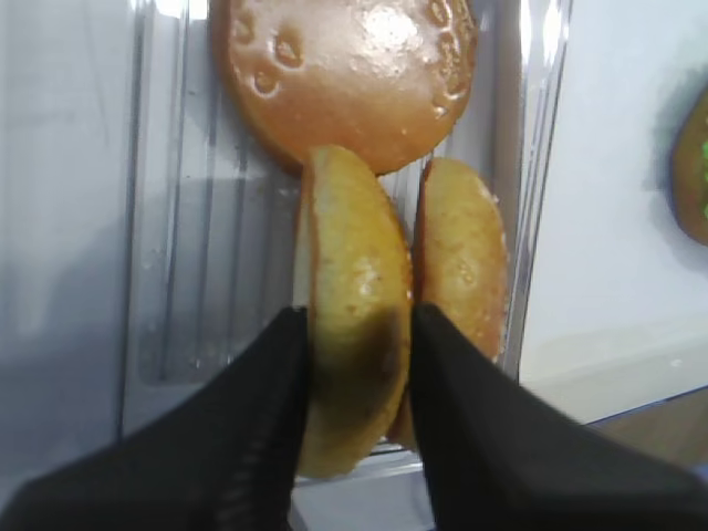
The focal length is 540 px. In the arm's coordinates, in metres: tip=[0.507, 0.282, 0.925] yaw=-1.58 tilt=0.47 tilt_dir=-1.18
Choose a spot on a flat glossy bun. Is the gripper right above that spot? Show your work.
Flat glossy bun: pixel (343, 79)
Where the gripper would land: (360, 365)
Offset right in the image ≈ 0.024 m (measured parallel to the ground, though from here the point appears left of the landing spot)
Offset up in the image ≈ 0.068 m
Image right, in the arm's axes = (cos(yaw), sin(yaw)) = (cos(-1.58), sin(-1.58)) = (-0.009, -1.000)
Image up, in the arm's axes = (-sin(yaw), cos(yaw)) = (1.000, -0.009)
Move = offset right * image right + offset up * image up = 0.024 * (-0.009, -1.000) + 0.068 * (1.000, -0.009) = (0.068, -0.025) m
Target = tip + move = (0.507, 0.282) + (0.068, -0.025) = (0.575, 0.257) m
Length of the move = sqrt(0.068^2 + (-0.025)^2) = 0.072 m
Lined up (within 0.02 m)? 0.072 >= 0.02, so no
